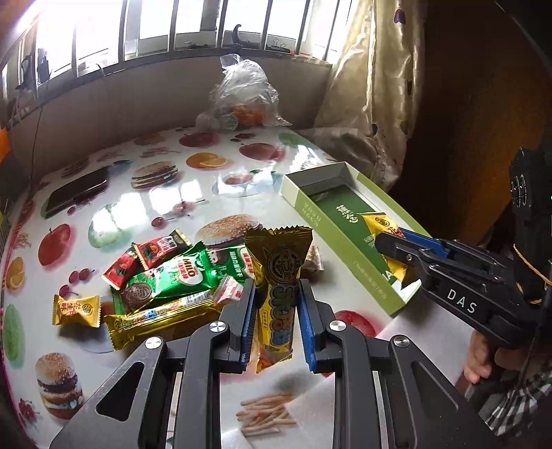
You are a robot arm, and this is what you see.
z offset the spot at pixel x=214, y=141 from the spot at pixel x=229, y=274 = 22.8 centimetres
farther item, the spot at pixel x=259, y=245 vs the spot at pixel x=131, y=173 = the spot at pixel x=131, y=173
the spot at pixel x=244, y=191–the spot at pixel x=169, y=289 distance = 19.7 centimetres
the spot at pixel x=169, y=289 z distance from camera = 18.1 centimetres
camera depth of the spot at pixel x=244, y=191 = 32.9 centimetres
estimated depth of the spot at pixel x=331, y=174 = 36.2 centimetres
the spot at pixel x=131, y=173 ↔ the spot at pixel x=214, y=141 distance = 19.8 centimetres
